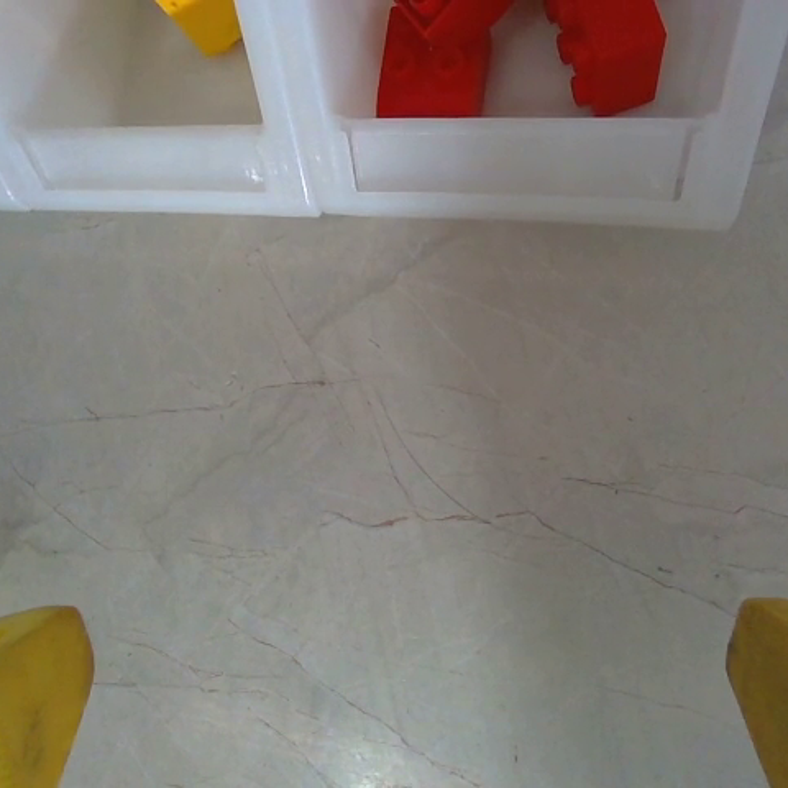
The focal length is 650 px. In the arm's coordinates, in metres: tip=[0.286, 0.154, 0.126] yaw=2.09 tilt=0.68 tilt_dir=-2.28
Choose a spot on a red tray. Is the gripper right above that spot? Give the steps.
Red tray: pixel (513, 164)
Where the gripper would land: (502, 570)
Offset right in the image: about 0.012 m
Offset up in the image: about 0.110 m
Image right, in the arm's axes = (cos(yaw), sin(yaw)) = (cos(2.09), sin(2.09)) = (-0.496, 0.868)
Image up, in the arm's axes = (-sin(yaw), cos(yaw)) = (-0.868, -0.496)
Move = offset right * image right + offset up * image up = 0.012 * (-0.496, 0.868) + 0.110 * (-0.868, -0.496) = (-0.101, -0.044) m
Goal = tip + move = (0.286, 0.154) + (-0.101, -0.044) = (0.185, 0.110) m
Distance to move = sqrt((-0.101)^2 + (-0.044)^2) = 0.110 m
Lined up (within 0.02 m)? 0.110 >= 0.02, so no
